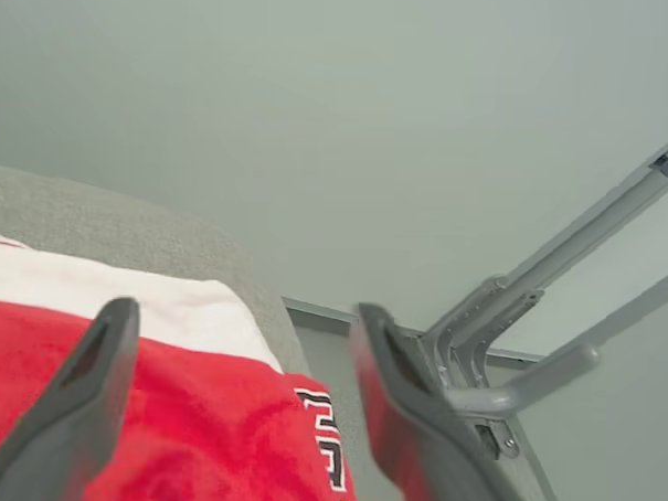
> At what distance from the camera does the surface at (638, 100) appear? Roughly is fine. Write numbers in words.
seventy centimetres
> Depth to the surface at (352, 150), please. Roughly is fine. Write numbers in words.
sixty-six centimetres
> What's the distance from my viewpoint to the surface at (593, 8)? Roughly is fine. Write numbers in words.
fifty-eight centimetres
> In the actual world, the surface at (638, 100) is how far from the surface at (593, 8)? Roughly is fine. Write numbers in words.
seventeen centimetres
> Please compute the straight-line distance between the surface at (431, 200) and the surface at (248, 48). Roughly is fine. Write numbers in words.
thirty-two centimetres
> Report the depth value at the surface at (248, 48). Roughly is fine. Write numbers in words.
fifty-four centimetres
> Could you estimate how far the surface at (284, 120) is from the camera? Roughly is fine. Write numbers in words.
sixty-one centimetres
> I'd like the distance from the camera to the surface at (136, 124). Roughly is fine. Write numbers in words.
fifty-six centimetres
